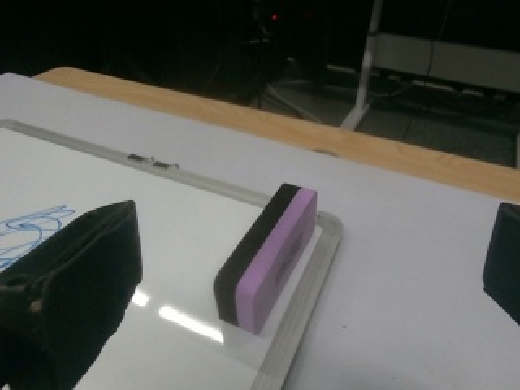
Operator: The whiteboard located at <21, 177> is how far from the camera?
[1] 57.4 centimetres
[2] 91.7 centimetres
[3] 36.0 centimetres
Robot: [3]
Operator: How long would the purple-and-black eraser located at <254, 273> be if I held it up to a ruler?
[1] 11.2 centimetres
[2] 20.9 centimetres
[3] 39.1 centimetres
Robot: [1]
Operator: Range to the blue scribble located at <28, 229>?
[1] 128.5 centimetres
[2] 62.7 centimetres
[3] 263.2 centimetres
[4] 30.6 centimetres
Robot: [4]
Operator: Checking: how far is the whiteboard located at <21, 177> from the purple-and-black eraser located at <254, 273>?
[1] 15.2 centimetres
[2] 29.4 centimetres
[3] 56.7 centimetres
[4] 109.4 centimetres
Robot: [2]
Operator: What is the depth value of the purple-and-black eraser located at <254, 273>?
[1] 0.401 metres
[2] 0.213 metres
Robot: [2]
